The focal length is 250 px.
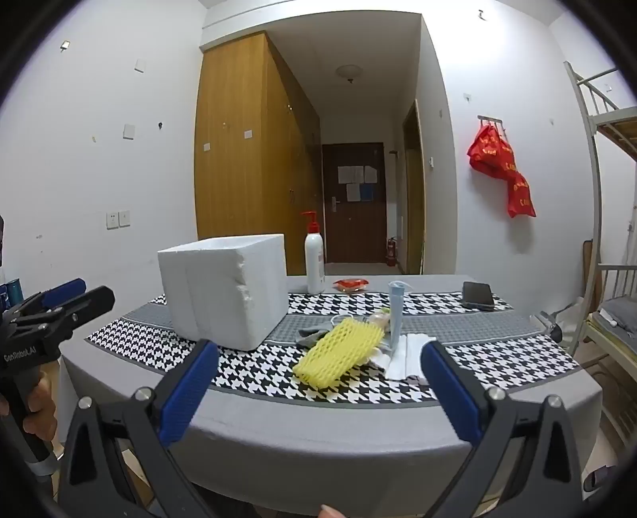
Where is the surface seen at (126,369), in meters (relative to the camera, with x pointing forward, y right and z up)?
(0.276, -0.309, -0.158)

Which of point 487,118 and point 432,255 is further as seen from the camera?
point 432,255

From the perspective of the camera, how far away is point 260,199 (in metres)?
1.611

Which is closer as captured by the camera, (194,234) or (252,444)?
(252,444)

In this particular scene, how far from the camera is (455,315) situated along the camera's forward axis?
16.90 inches

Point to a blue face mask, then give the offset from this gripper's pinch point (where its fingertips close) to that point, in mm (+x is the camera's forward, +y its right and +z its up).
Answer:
(396, 315), offset (180, 102, -22)

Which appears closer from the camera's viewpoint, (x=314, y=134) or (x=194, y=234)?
(x=194, y=234)

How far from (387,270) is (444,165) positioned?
2284mm

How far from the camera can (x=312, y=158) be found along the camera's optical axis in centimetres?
319.7

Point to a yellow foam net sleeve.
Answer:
(339, 353)

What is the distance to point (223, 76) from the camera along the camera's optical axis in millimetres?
1391

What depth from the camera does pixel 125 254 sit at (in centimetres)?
106.4

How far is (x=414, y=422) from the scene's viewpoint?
20.4cm

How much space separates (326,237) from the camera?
4196 mm

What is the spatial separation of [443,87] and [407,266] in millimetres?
2224

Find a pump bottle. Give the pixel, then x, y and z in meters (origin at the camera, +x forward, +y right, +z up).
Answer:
(315,259), at (0.580, -0.009, 0.028)

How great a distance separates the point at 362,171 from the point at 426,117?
2.224m

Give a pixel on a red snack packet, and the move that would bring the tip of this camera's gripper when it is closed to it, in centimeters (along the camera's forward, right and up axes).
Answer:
(350, 283), offset (47.1, 7.8, 0.6)

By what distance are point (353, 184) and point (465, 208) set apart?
9.333ft

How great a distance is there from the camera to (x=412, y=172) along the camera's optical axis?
263.7 centimetres

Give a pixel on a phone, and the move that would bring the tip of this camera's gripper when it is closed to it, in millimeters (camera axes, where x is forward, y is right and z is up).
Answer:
(478, 295), offset (354, 372, -20)

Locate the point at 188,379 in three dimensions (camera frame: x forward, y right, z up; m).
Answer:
(0.077, -0.050, -0.042)

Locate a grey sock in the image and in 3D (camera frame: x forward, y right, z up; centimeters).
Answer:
(315, 335), at (35.3, -0.6, -9.5)
